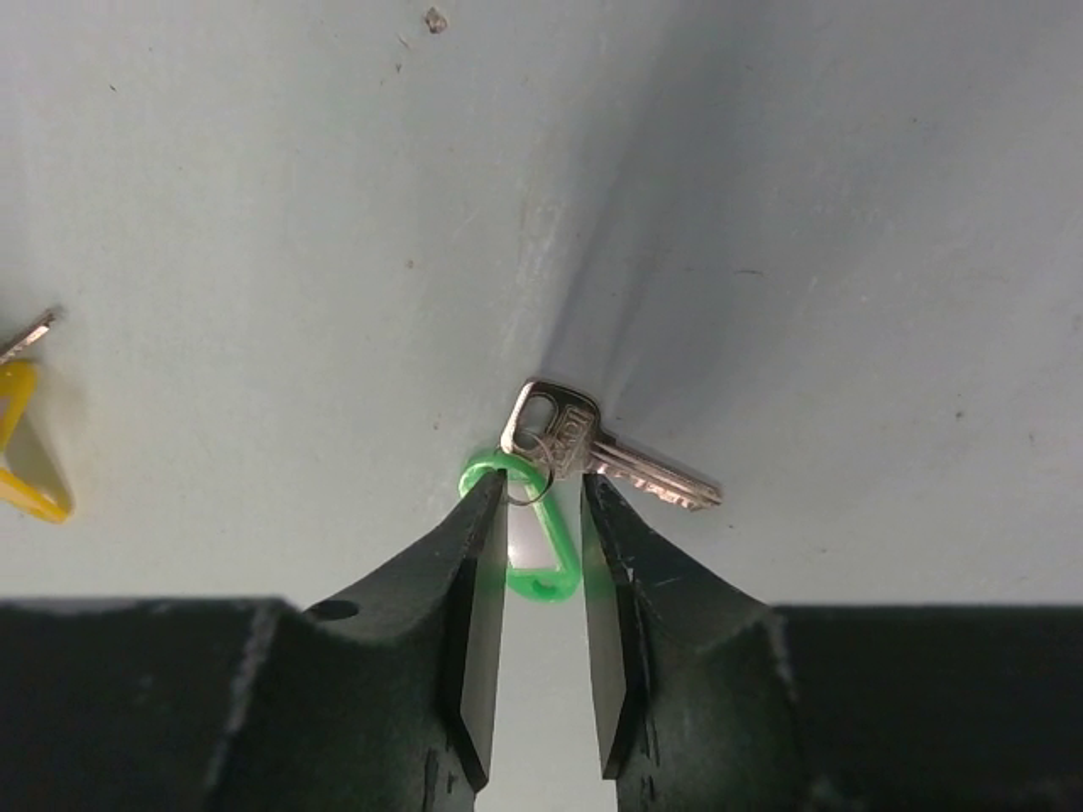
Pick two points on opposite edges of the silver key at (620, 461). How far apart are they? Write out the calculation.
Actual size ≈ 5.2 cm
Opposite edges: (514, 407), (707, 506)
Size in pixels = √((707 − 514)² + (506 − 407)²) = 217 px
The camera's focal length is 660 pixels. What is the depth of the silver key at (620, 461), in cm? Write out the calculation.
Distance = focal length × actual size ÷ size in pixels = 660 × 5.2 ÷ 217 = 15.8 cm
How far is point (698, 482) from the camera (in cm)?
15.6
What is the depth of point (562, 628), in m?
0.195
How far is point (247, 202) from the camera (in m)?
0.148
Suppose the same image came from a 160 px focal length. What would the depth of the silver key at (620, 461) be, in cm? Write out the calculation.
Distance = focal length × actual size ÷ size in pixels = 160 × 5.2 ÷ 217 = 3.8 cm
